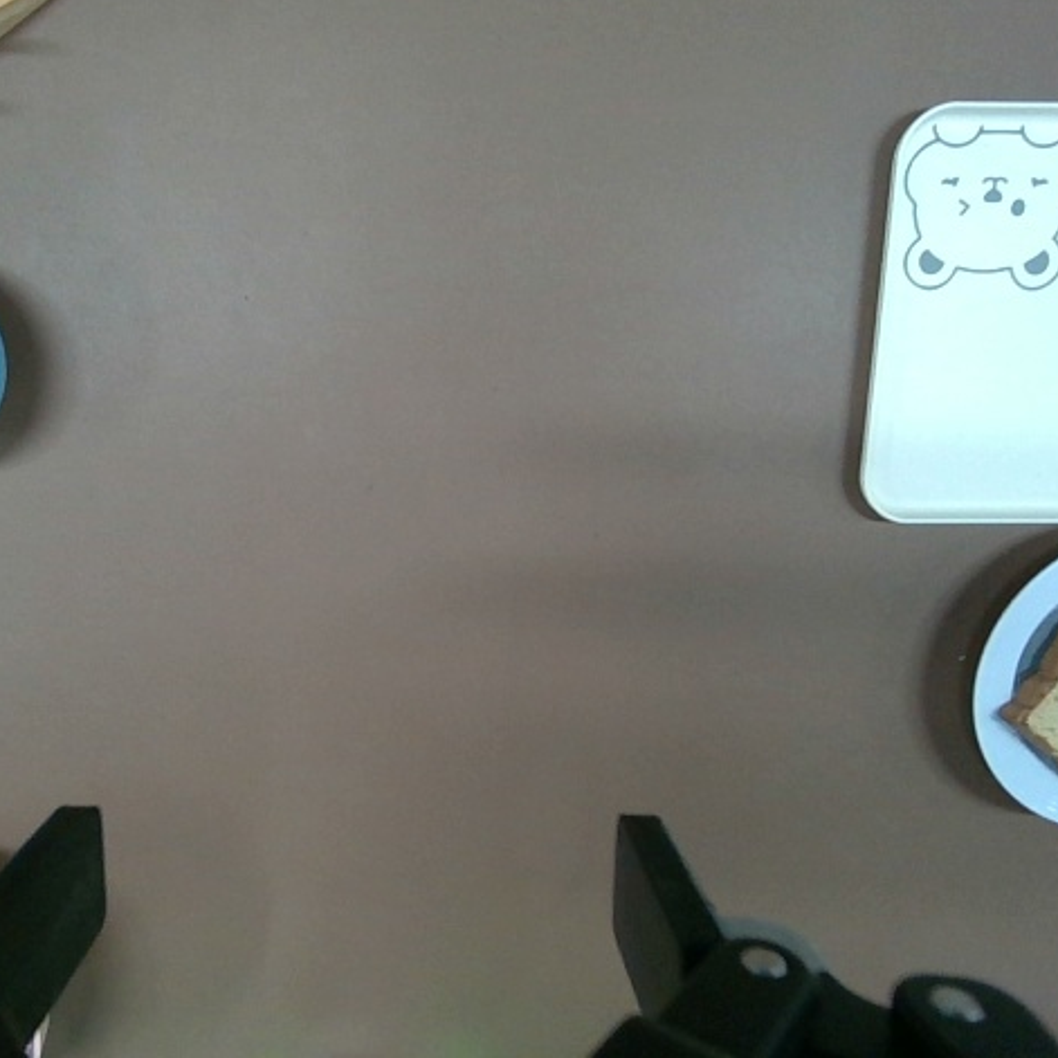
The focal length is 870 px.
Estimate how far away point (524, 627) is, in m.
0.606
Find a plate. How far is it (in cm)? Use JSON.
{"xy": [996, 423], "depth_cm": 58.1}
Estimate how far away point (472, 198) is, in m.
0.552
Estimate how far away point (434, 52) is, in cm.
53.5
